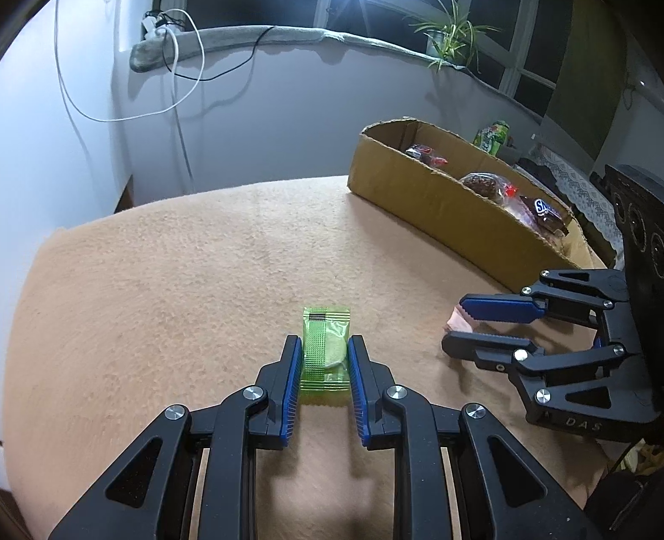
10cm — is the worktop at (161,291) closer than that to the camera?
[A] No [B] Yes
[A]
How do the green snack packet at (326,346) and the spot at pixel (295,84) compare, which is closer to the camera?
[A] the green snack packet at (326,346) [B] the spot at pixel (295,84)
[A]
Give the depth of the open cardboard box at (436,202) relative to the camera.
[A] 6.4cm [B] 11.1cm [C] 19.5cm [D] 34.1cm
[C]
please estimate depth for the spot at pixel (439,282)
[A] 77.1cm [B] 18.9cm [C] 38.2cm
[B]
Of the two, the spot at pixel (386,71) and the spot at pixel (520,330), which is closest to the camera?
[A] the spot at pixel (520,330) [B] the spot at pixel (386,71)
[A]
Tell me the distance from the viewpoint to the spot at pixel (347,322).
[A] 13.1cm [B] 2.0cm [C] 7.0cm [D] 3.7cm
[A]
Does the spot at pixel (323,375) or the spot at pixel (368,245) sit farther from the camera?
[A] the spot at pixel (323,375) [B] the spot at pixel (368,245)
[B]
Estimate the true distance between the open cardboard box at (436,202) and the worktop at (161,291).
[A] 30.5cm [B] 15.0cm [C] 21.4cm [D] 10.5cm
[C]
